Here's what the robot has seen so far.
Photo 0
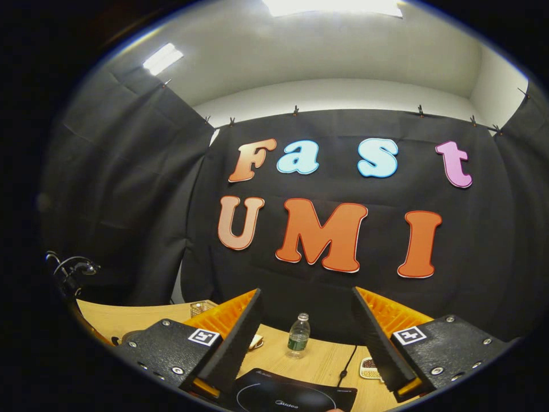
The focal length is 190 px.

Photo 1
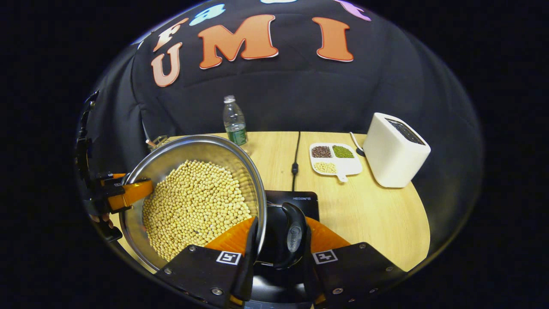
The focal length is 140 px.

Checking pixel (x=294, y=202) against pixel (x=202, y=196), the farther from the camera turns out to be pixel (x=294, y=202).
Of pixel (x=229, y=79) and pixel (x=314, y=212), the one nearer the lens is pixel (x=314, y=212).
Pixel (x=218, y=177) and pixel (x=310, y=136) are 39.3 cm apart.
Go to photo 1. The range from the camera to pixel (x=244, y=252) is 7.0 cm.
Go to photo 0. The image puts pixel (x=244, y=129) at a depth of 118.7 cm.
